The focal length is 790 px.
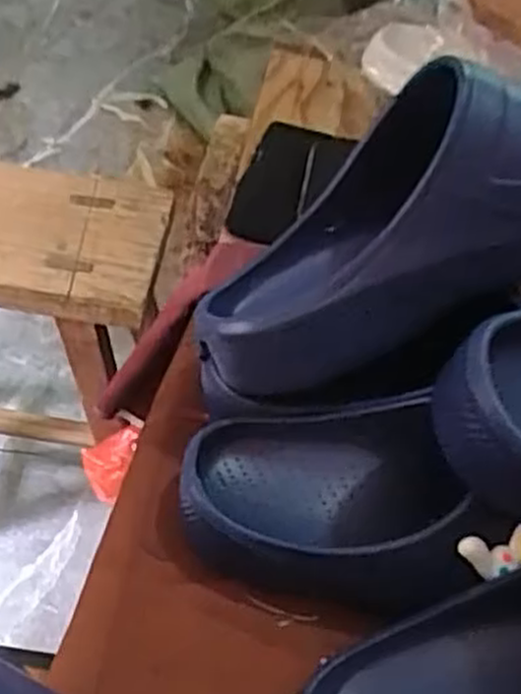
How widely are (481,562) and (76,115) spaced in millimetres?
1656

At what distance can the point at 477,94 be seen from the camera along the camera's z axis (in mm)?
395

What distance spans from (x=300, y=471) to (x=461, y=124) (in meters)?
0.178

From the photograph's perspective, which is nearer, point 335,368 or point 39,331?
point 335,368

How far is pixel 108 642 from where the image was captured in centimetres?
37.6

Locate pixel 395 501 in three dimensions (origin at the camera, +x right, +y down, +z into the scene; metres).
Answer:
(0.072, 0.084, 0.420)

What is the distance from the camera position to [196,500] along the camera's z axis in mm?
387

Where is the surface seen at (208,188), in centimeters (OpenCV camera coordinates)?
(-4.3, -11.9, 66.1)

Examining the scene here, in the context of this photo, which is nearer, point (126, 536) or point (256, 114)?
point (126, 536)

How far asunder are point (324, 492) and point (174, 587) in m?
0.096

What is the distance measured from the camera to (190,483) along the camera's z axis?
39.2 cm

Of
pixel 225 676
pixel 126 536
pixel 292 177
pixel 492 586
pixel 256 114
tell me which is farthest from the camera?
pixel 256 114

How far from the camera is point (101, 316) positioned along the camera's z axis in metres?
0.741

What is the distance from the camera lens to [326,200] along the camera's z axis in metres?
0.446

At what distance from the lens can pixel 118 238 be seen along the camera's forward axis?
0.779 meters

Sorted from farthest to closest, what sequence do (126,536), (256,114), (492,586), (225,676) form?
(256,114) > (126,536) > (225,676) > (492,586)

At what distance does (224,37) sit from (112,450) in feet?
3.883

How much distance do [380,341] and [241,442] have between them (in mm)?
88

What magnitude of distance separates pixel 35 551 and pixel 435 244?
87.4cm

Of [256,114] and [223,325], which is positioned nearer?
[223,325]

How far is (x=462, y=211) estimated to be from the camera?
15.03 inches

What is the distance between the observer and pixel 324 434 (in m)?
0.425

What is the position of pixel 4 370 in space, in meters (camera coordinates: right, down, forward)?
(-0.431, 0.043, 1.323)
